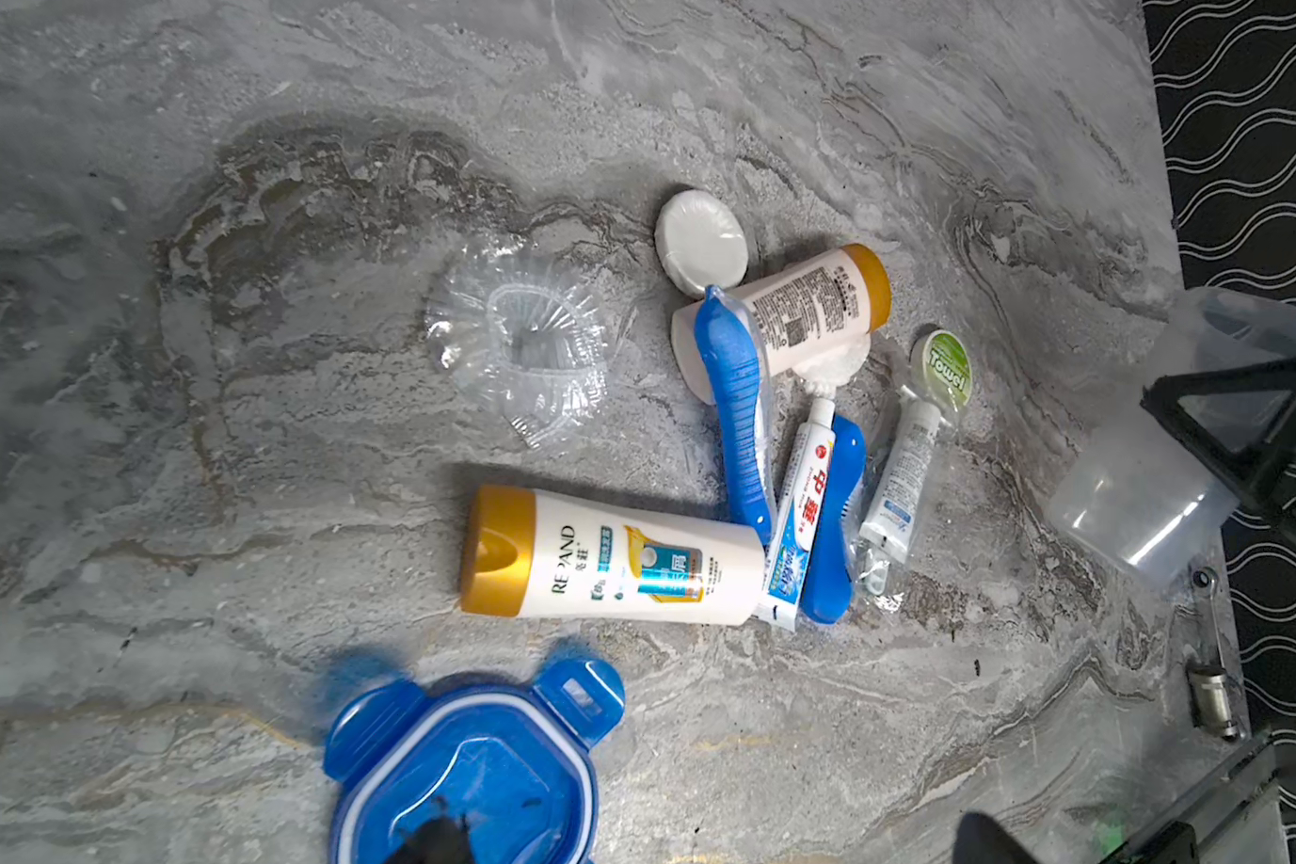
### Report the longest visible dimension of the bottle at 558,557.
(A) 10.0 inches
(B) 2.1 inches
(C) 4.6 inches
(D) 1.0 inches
(C)

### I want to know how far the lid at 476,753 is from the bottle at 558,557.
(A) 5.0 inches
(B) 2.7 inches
(B)

